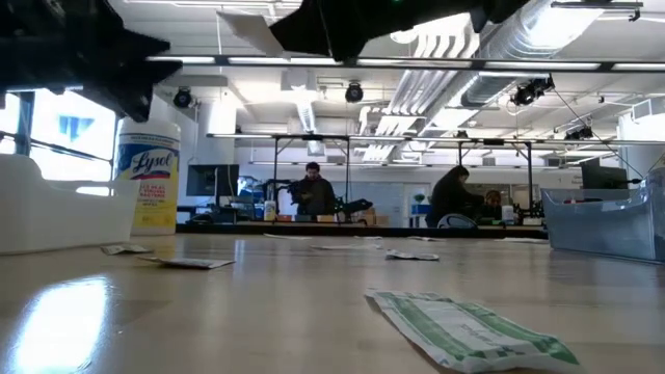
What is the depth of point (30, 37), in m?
0.342
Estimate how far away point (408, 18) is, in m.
0.296
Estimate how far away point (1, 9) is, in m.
0.348
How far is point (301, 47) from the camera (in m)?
0.314
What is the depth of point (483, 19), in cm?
29.2
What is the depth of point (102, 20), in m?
0.339
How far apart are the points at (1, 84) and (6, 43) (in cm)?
4.8
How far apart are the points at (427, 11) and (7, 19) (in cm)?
43.2
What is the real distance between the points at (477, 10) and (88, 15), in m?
0.363
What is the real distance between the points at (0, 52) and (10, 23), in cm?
4.4
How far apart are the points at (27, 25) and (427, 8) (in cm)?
33.9
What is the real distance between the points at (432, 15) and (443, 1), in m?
0.014
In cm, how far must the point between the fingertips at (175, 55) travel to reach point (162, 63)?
2.6
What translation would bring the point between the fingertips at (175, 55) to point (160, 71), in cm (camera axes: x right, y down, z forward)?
-2.1, 1.3, 1.1
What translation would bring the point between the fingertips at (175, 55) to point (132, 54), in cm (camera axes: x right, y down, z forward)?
-3.1, 0.9, -2.6
